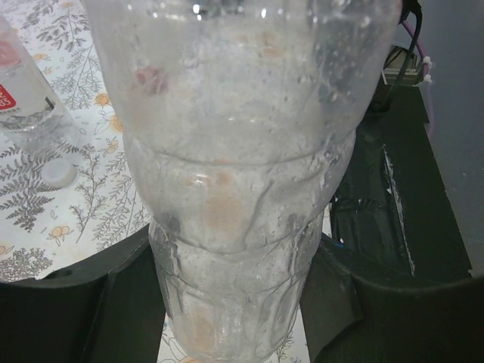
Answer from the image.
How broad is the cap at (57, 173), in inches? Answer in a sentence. To grasp the cap at (57, 173), the gripper must open about 1.2 inches.
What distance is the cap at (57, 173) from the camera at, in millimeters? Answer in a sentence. The cap at (57, 173) is at a depth of 312 millimeters.
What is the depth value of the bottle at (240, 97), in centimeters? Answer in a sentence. Seen from the camera, the bottle at (240, 97) lies at a depth of 5.5 centimeters.
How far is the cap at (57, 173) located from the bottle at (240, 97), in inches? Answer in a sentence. Taking depth into account, the cap at (57, 173) and the bottle at (240, 97) are 12.6 inches apart.
